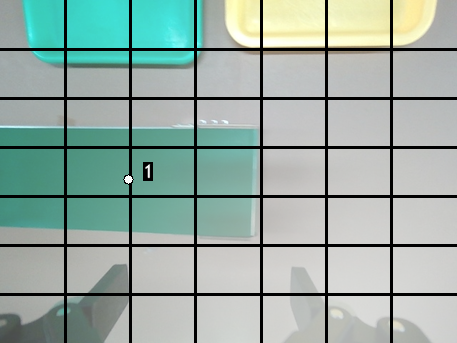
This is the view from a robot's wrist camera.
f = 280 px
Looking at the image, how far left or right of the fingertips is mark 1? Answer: Left 12.7 cm
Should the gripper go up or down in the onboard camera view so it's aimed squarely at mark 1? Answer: Up
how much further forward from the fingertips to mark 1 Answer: 22.3 cm
